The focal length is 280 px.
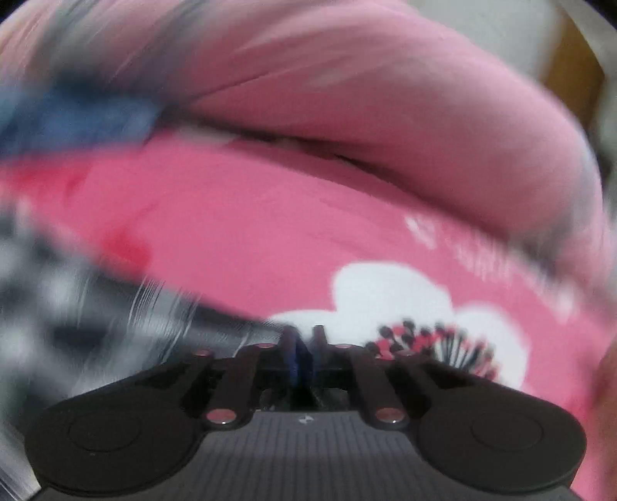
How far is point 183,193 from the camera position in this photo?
0.835ft

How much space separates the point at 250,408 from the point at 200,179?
272mm

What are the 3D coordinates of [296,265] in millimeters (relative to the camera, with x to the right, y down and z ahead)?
(-7, 1, 206)

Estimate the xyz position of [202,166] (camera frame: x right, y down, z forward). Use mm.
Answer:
(-121, -114, 307)

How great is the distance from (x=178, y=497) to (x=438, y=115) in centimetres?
37.4

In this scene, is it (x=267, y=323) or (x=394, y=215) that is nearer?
(x=267, y=323)

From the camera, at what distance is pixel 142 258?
17.9 centimetres

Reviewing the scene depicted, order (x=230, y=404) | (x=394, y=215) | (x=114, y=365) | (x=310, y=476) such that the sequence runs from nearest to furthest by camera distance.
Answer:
(x=310, y=476)
(x=230, y=404)
(x=114, y=365)
(x=394, y=215)

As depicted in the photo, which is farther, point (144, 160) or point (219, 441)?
point (144, 160)

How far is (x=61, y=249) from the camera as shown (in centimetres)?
16.2

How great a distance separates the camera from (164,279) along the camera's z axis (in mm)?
170

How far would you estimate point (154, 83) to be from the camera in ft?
0.928

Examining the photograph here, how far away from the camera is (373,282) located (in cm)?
20.8

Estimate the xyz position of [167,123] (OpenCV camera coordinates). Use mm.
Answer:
(-203, -207, 352)

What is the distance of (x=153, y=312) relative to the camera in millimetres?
148

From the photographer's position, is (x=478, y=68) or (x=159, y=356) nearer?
(x=159, y=356)

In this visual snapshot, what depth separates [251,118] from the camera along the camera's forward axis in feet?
1.092

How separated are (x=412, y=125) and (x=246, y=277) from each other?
265mm

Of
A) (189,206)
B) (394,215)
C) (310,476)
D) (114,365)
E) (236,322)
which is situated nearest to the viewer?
(310,476)

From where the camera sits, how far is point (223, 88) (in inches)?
11.49

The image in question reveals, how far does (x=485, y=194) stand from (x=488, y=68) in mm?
184

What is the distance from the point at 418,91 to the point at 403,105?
2.6 cm

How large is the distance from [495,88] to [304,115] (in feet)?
0.825
